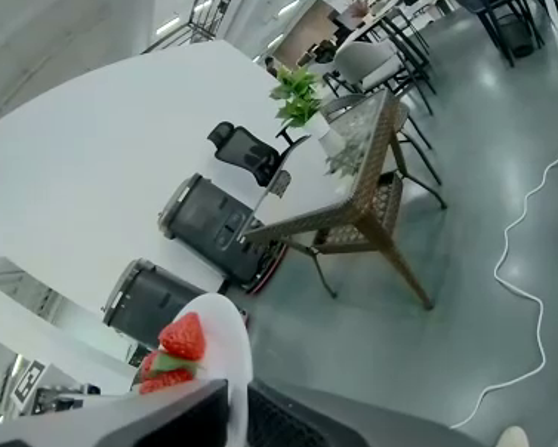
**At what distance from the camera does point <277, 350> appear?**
about 127.7 centimetres

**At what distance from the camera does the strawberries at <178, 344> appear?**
about 11.4 centimetres

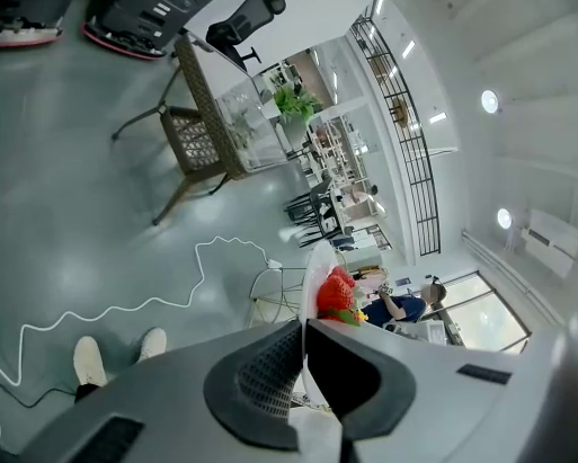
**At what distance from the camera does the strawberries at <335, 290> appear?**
about 12.7 centimetres

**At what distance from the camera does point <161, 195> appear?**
about 86.6 centimetres

